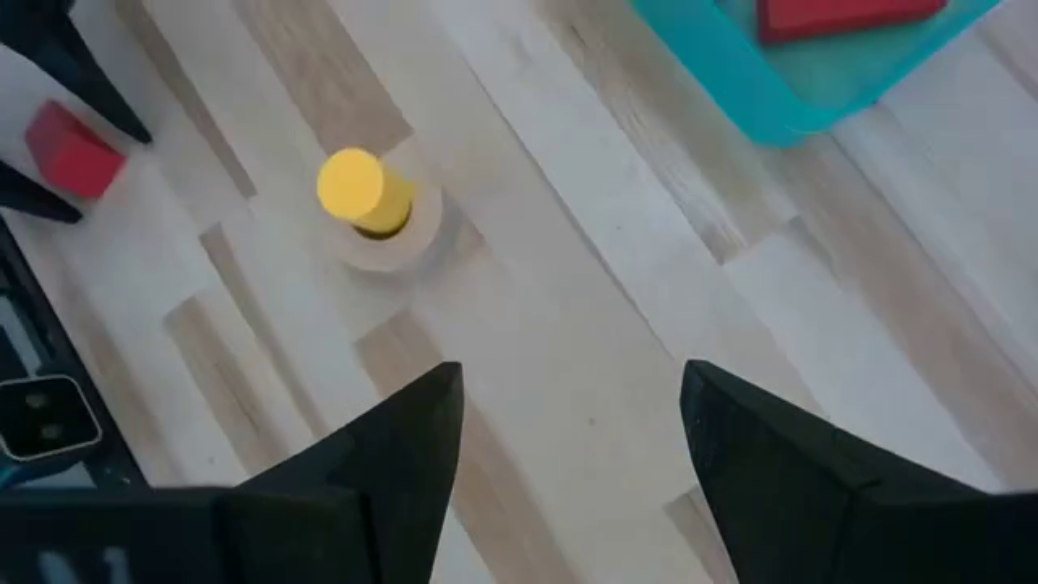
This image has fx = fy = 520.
Which lies at a shorter distance from the camera: the teal tray seen at (837, 70) or the red block seen at (77, 161)?
teal tray
Can u tell how long the red block seen at (77, 161) is
Answer in m. Digits only.
0.057
The red block seen at (77, 161) less wide than 0.017 m? Reply YES or NO.
NO
